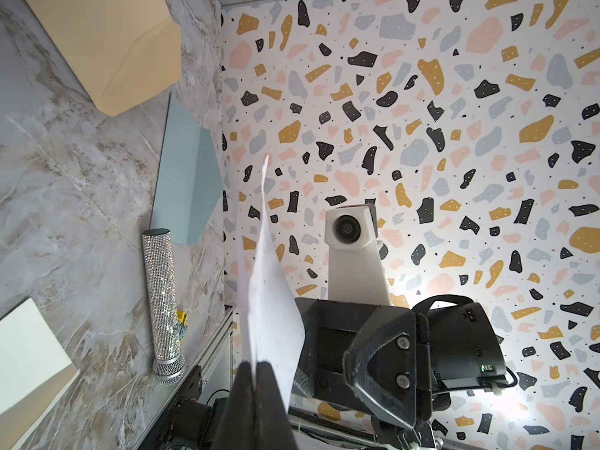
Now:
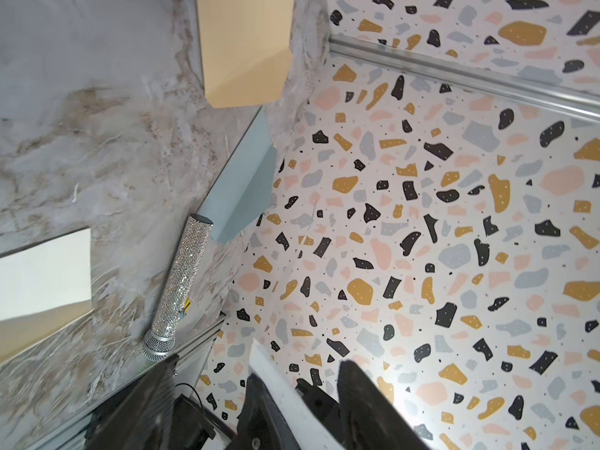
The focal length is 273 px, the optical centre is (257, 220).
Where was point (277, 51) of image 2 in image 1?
[160, 28]
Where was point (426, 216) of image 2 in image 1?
[375, 128]
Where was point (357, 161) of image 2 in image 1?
[292, 105]
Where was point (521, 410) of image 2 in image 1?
[519, 263]
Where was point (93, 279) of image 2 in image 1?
[64, 343]
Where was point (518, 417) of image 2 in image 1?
[519, 270]
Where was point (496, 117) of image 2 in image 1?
[403, 1]
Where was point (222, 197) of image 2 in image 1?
[171, 201]
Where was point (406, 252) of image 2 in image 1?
[370, 171]
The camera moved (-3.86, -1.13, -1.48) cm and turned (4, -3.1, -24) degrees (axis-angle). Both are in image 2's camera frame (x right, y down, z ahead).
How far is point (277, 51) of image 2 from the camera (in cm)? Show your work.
Match in image 1: (160, 28)
Lens distortion: small, but non-square pixels can throw off triangulation
Depth ≈ 43.4 cm
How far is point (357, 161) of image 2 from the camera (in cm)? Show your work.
Match in image 1: (292, 105)
Lens distortion: small, but non-square pixels can throw off triangulation
Depth ≈ 66.1 cm
